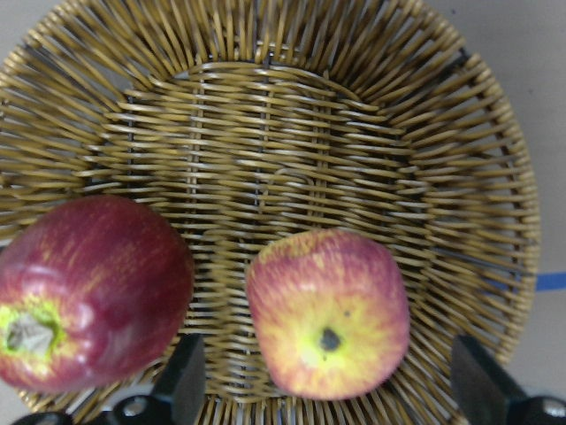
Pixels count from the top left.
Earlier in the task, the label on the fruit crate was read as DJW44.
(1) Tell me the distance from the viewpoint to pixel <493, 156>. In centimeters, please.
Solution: about 17.5 cm
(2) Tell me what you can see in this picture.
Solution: I'm looking down into a woven basket with two reddish apples in it, and my gripper fingers show at the bottom edge.
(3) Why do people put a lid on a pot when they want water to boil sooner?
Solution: The lid traps heat and steam, so the water heats up faster.
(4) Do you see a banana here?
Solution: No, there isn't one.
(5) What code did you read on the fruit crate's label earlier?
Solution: The crate's label read DJW44.
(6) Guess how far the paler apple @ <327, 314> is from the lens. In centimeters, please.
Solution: about 14.4 cm
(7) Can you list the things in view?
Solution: Two apples, a wicker basket, gripper fingers, a blue line
